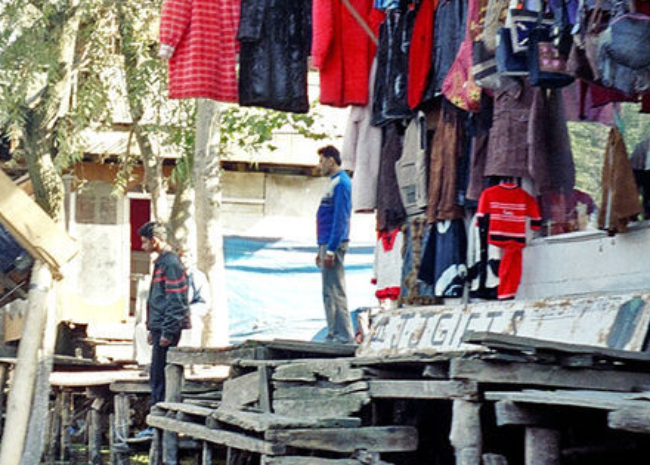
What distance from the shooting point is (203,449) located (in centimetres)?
1282

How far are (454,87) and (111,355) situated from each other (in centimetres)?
1324

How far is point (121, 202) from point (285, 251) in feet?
10.5

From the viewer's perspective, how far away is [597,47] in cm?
920

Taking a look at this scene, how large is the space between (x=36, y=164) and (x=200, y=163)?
2589 mm

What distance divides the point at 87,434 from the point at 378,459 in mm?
13242

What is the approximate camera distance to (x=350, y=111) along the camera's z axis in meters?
13.1

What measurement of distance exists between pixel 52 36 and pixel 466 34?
35.4ft

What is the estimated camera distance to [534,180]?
10098 mm

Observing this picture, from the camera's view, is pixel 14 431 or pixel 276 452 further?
pixel 276 452

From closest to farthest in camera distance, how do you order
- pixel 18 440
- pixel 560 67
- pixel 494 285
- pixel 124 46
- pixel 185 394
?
1. pixel 18 440
2. pixel 560 67
3. pixel 494 285
4. pixel 185 394
5. pixel 124 46

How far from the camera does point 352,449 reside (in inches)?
402

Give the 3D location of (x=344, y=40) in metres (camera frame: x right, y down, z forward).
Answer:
(0.17, -1.64, 12.78)

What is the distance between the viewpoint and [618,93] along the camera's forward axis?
10.1 meters

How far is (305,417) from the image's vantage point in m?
11.0

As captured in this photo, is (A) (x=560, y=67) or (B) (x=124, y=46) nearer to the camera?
(A) (x=560, y=67)

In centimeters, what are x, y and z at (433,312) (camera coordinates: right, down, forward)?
(83, 61, 1173)

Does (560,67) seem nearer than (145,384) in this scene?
Yes

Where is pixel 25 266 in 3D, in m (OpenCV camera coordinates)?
(-1.73, 0.20, 8.60)

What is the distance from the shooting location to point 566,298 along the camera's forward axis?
10168 millimetres

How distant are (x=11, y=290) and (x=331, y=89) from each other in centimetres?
438

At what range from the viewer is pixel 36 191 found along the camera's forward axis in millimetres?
21121

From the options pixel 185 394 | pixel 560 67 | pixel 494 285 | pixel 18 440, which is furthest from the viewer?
pixel 185 394
